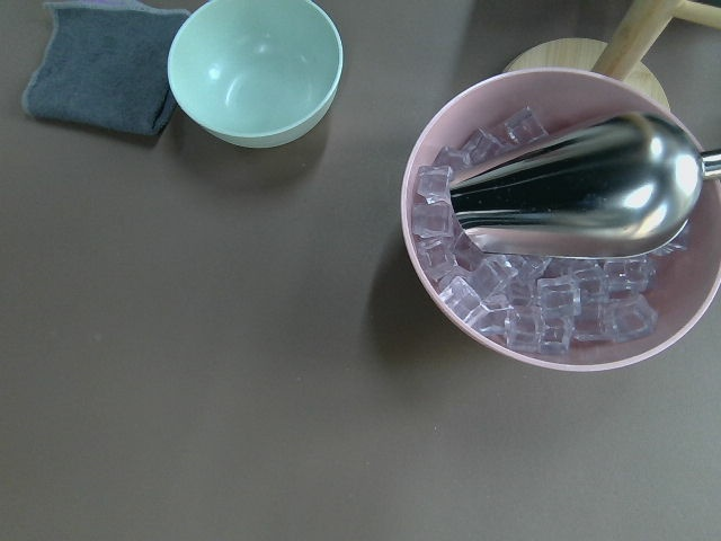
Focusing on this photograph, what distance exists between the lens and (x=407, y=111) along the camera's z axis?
0.448m

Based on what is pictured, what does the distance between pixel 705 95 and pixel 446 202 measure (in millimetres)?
281

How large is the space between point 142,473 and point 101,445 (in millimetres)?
37

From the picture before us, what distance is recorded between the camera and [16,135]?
0.448 metres

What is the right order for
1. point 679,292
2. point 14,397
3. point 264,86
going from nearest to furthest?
1. point 679,292
2. point 14,397
3. point 264,86

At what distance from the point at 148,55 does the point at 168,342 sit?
254 millimetres

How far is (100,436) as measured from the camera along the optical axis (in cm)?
38.0

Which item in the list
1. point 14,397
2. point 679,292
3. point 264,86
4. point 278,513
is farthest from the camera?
point 264,86

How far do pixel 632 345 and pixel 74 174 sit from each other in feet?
1.447

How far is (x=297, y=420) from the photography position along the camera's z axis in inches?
14.97

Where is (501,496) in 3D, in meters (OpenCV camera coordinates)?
(0.098, 0.159, 0.364)

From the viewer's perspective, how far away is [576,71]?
348mm

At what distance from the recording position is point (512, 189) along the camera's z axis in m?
0.330

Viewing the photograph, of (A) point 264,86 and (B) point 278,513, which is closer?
(B) point 278,513

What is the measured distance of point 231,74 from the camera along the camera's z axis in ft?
1.460

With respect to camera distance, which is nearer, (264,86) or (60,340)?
(60,340)

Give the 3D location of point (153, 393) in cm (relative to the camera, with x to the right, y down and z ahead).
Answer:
(-15.5, 9.3, 38.8)

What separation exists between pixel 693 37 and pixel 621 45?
18.0cm

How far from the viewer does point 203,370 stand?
0.392 metres

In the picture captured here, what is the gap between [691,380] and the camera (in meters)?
0.382

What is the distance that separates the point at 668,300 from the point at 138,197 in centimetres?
40.1

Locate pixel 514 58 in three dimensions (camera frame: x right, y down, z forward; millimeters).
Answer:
(135, -186, 460)

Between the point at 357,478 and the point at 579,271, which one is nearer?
the point at 579,271
